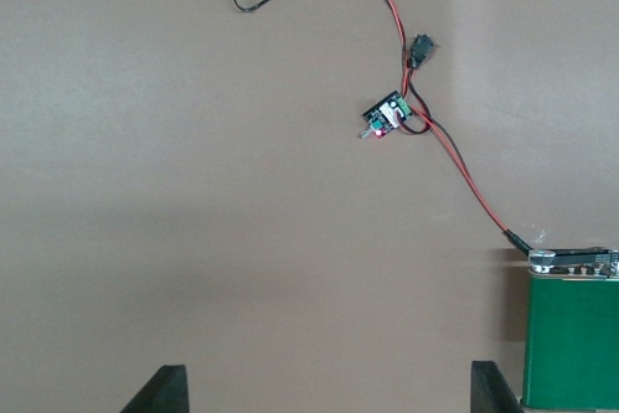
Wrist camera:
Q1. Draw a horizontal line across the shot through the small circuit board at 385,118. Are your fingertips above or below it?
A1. below

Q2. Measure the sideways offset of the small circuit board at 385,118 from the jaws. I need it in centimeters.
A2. 3.6 right

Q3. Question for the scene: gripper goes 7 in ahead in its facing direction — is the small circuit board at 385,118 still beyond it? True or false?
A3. true

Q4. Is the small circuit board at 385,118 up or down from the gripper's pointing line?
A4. up

